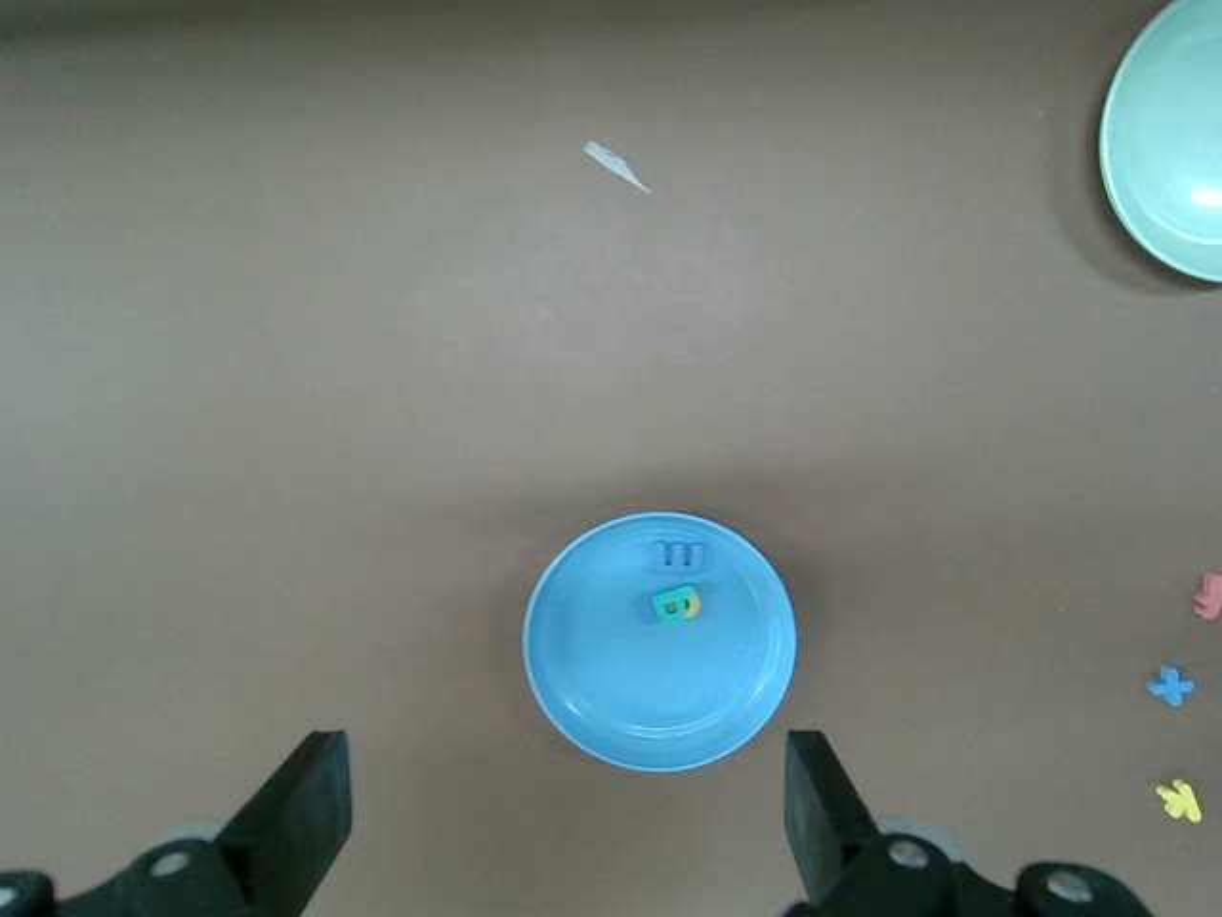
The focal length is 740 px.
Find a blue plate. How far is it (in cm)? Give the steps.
Pixel: (659, 640)
Endpoints: (524, 641), (795, 641)
Span in pixels = 795 - 524 = 271 px
Physical span: about 19.7 cm
Distance from the camera = focal length * physical span / span in pixels = 740 * 19.7 / 271 = 53.8 cm
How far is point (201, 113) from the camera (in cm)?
52.1
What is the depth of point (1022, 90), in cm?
50.7
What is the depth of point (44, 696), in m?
0.581
